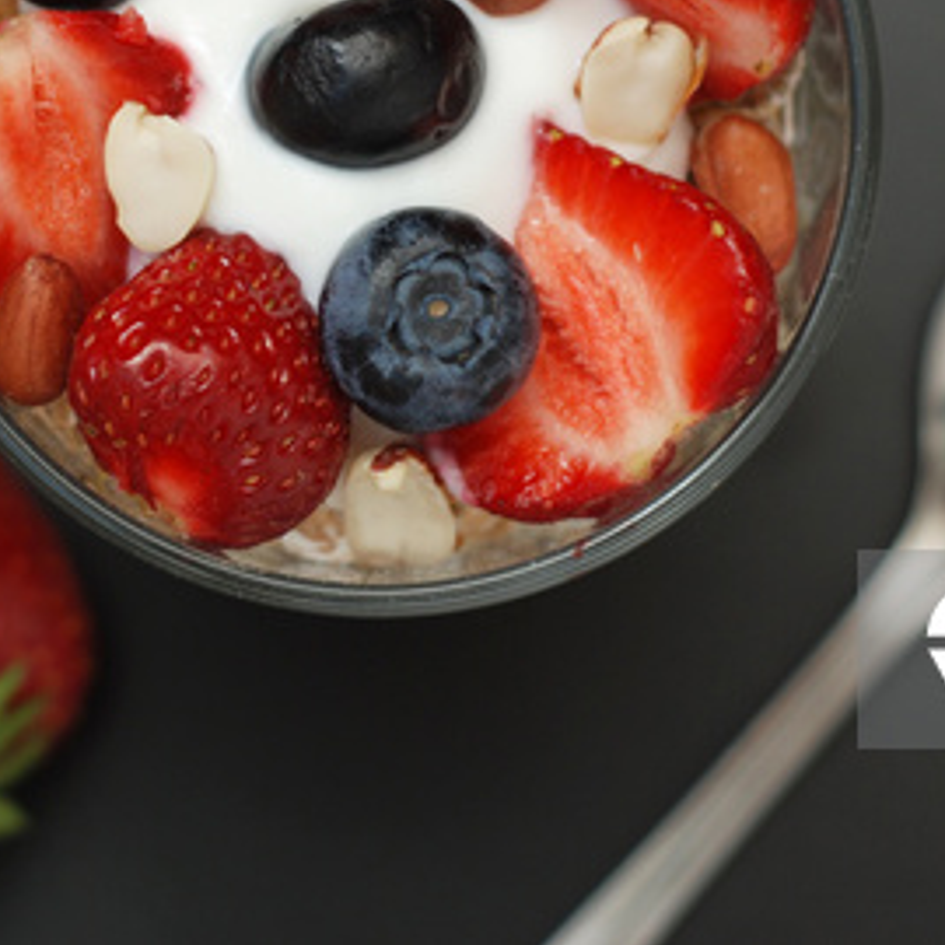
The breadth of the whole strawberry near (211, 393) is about two centimetres.
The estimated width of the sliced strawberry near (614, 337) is two centimetres.
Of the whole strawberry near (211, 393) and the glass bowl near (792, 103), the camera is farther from the glass bowl.
